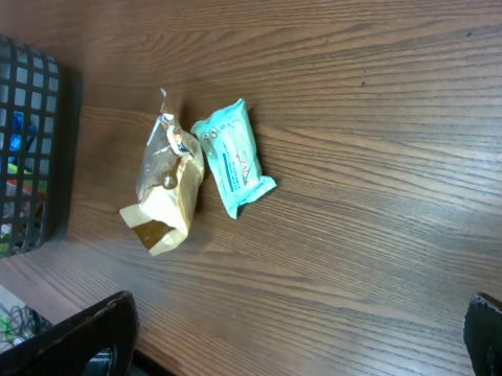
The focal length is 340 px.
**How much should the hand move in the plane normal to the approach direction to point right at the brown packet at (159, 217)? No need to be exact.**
0.18 meters to the left; 0.14 meters down

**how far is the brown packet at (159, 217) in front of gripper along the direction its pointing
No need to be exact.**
0.29 meters

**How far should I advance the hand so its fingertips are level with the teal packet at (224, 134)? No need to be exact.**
0.32 meters

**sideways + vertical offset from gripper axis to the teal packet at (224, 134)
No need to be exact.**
0.09 meters to the left; 0.04 meters down

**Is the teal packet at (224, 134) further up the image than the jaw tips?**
yes

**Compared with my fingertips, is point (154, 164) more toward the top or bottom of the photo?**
top

